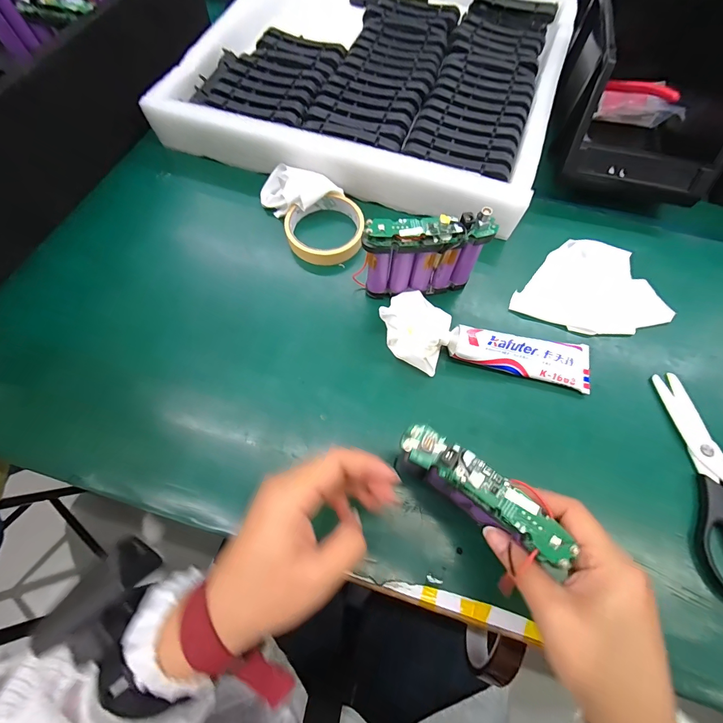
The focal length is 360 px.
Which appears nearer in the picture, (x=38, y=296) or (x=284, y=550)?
(x=284, y=550)

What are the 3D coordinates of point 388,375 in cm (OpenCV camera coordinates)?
(2.6, 1.4, 35.1)

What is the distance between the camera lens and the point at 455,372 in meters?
0.35

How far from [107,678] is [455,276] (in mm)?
391

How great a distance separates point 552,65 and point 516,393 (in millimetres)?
431

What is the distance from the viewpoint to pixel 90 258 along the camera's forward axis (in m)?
0.42

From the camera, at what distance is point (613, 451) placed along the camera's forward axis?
1.062 ft

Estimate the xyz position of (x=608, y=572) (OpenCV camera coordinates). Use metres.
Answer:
(0.133, 0.114, 0.193)

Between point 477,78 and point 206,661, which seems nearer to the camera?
point 206,661

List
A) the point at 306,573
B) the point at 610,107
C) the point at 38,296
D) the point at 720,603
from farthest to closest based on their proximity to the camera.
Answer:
the point at 610,107 → the point at 38,296 → the point at 720,603 → the point at 306,573

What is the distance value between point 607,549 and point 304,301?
0.33m

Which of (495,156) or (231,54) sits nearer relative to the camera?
(495,156)

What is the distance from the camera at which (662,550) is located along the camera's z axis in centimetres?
28.9

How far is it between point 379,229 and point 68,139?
1.250 feet

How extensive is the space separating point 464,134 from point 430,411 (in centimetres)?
32.6

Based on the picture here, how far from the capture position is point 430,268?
34.5 centimetres

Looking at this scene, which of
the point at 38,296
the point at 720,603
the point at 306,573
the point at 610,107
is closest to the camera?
the point at 306,573

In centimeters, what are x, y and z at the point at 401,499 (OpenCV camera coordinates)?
(3.4, 11.7, 30.5)

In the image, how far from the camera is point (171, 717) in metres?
0.21

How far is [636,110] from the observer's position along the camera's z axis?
17.78 inches

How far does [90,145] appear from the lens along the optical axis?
1.384 ft

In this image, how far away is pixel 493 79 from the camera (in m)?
0.46

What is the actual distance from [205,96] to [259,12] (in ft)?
0.62
